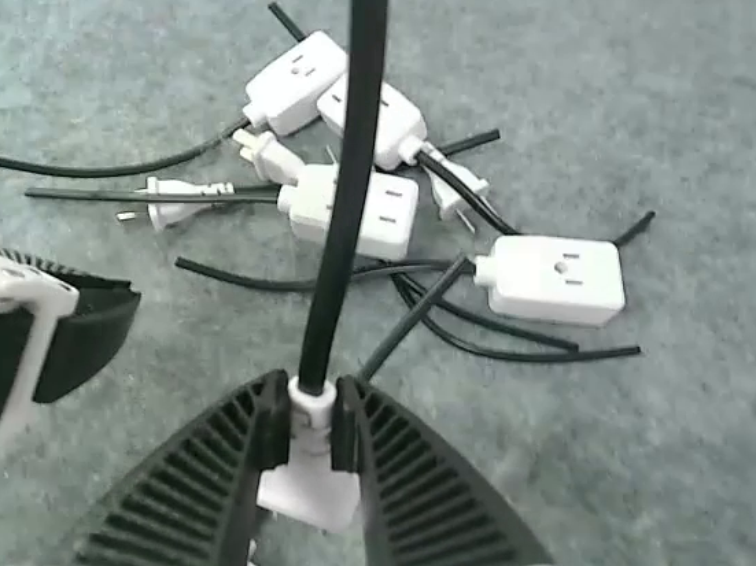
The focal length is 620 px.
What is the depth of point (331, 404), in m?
0.126
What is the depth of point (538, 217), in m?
0.283
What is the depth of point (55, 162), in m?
0.310
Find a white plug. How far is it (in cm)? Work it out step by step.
Pixel: (549, 278)
Edges: (475, 273), (623, 285)
Apparent size = √((623 − 475)² + (285 − 273)²) = 148 px
Physical size ≈ 5.6 cm
Distance = focal length × physical size / apparent size = 620 × 5.6 / 148 = 23.5 cm
